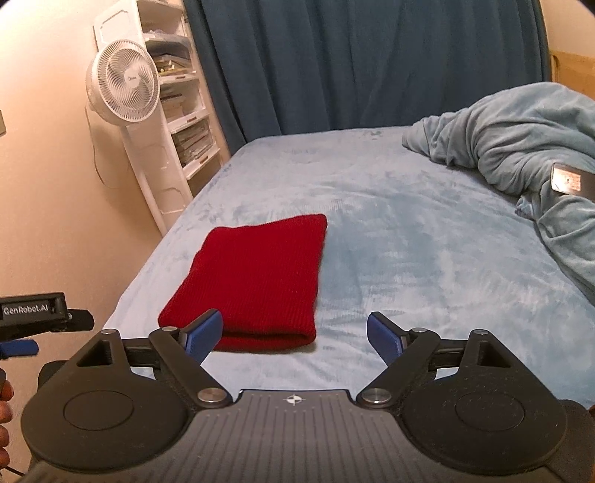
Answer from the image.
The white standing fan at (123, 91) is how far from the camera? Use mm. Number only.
703
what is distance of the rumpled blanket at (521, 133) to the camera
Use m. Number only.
0.509
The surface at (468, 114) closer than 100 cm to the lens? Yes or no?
yes
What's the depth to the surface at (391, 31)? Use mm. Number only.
1020
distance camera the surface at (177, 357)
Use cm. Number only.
7.5
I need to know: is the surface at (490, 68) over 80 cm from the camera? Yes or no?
yes
